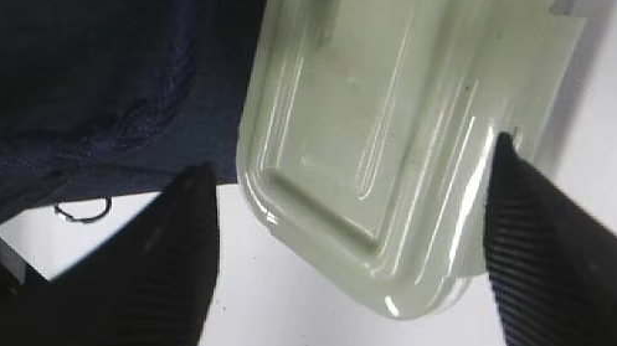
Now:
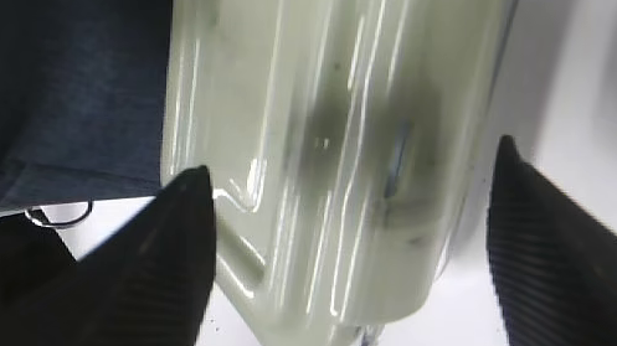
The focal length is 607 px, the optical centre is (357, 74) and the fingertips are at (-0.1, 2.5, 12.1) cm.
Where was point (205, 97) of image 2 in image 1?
[306, 104]
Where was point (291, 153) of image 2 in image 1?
[412, 151]
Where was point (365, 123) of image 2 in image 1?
[493, 131]
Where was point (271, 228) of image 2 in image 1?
[385, 210]
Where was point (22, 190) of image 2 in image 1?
[70, 187]
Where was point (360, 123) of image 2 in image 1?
[487, 130]
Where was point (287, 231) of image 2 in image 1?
[405, 212]
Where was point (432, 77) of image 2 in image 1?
[537, 97]
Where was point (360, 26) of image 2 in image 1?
[490, 59]
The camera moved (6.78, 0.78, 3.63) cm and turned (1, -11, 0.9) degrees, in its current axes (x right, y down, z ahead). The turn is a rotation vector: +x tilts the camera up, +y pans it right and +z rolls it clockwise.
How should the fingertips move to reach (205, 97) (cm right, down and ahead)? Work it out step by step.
Same point in image 1: (306, 104)
Lens distortion: small
Without the rotation = (306, 104) rotated by (-1, 11, -0.9) degrees = (423, 115)
Disparity in x = 423 - 205 = 218 px
Pixels from centre = 423 - 357 = 66 px
Depth = (focal length × move right - pixels from centre × move ahead) / disparity = (607 × 6.78 - 66 × 3.63) / 218 = (4115.46 - 239.58) / 218 = 3875.88 / 218 = 17.8 cm
Right of the camera = (x - centre x) × depth / focal length = (205 - 357) × 17.8 / 607 = -4.5 cm
Down from the camera = (y - centre y) × depth / focal length = (97 - 74) × 17.8 / 607 = 0.7 cm
From the fingertips = (right, down, depth) - fingertips = (-4.5, 0.7, 17.8) - (-0.1, 2.5, 12.1) = (-4.4, -1.8, 5.7) cm
Between the fingers? no
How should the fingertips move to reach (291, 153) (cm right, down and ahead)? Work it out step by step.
Same point in image 1: (412, 151)
Lens distortion: small
Without the rotation = (412, 151) rotated by (-1, 11, -0.9) degrees = (535, 163)
Disparity in x = 535 - 291 = 244 px
Pixels from centre = 535 - 357 = 178 px
Depth = (focal length × move right - pixels from centre × move ahead) / disparity = (607 × 6.78 - 178 × 3.63) / 244 = (4115.46 - 646.14) / 244 = 3469.32 / 244 = 14.2 cm
Right of the camera = (x - centre x) × depth / focal length = (291 - 357) × 14.2 / 607 = -1.5 cm
Down from the camera = (y - centre y) × depth / focal length = (153 - 74) × 14.2 / 607 = 1.8 cm
From the fingertips = (right, down, depth) - fingertips = (-1.5, 1.8, 14.2) - (-0.1, 2.5, 12.1) = (-1.4, -0.7, 2.1) cm
Between the fingers? no
